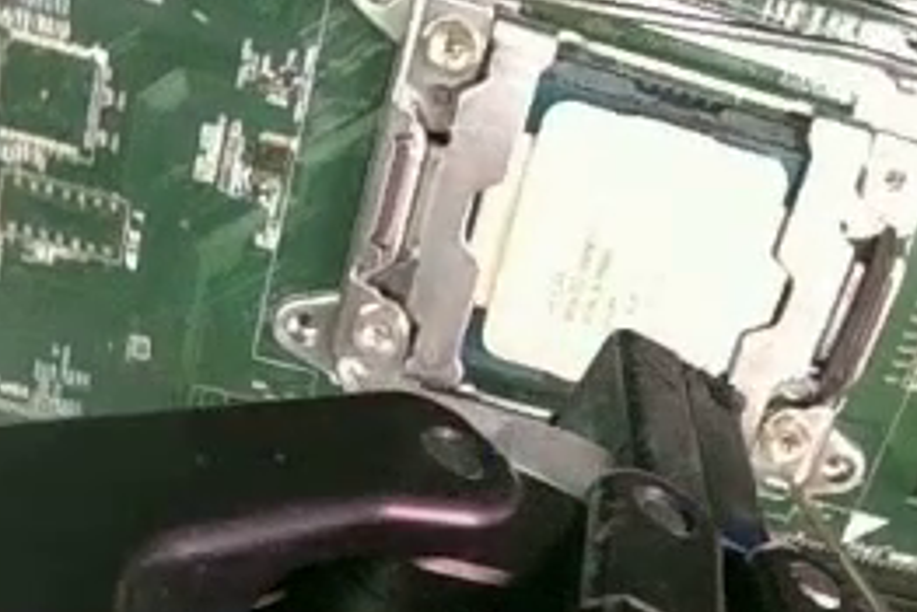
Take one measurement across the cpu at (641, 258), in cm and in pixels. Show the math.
True size ≈ 4.8 cm
Edges: (486, 214), (778, 298)
Apparent size = sqrt((778 - 486)^2 + (298 - 214)^2) = 304 px
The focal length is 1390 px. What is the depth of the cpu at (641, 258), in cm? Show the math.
Distance from the camera = focal length * true size / apparent size = 1390 * 4.8 / 304 = 21.9 cm
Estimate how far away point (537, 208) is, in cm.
21.3
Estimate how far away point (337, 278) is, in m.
0.226
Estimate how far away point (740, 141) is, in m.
0.210
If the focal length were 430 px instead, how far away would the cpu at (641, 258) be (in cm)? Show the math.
Distance from the camera = focal length * true size / apparent size = 430 * 4.8 / 304 = 6.8 cm
